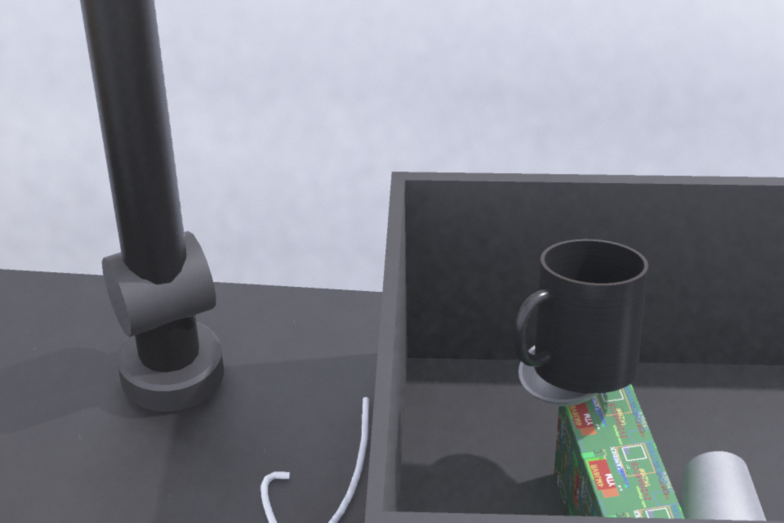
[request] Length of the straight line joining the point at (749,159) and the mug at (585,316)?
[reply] 0.61 metres
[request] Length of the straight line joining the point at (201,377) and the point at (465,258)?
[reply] 0.27 metres
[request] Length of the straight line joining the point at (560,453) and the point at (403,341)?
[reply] 0.18 metres
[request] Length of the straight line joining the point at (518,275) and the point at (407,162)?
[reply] 0.42 metres
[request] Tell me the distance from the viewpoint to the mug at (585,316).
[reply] 1.25 metres
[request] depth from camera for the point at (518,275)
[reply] 1.45 metres
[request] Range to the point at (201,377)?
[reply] 1.47 metres
